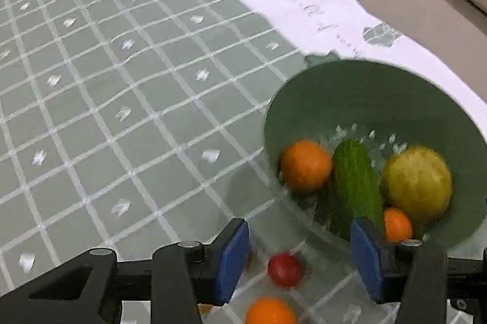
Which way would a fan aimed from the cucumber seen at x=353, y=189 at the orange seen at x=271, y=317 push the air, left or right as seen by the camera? Left
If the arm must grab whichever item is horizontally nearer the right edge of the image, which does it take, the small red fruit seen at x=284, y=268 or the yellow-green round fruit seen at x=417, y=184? The yellow-green round fruit
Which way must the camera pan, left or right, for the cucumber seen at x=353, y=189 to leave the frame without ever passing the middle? Left
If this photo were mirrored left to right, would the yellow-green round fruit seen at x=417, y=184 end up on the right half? No
